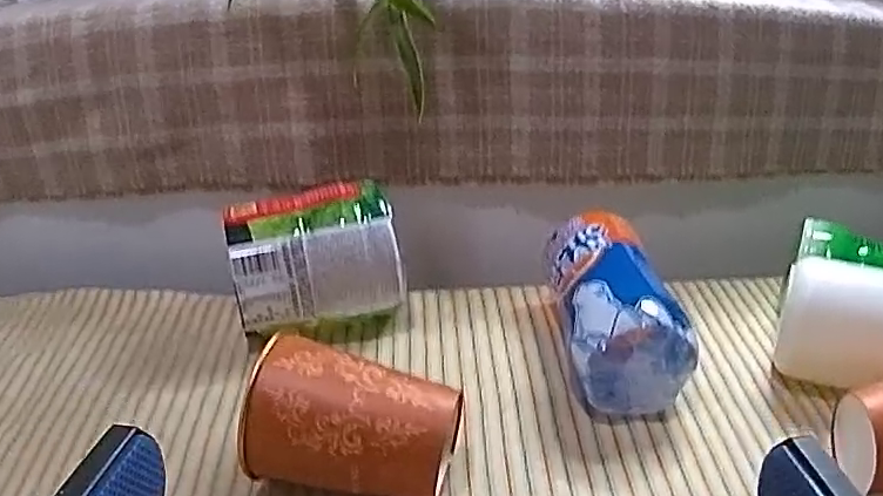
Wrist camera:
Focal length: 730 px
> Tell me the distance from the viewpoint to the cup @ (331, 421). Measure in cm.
28.6 centimeters
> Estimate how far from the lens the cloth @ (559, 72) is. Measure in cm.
46.5 centimeters
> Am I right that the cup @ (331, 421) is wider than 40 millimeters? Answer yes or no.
Yes
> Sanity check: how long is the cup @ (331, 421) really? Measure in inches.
3.6 inches
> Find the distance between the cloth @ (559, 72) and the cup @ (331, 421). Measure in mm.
283 millimeters
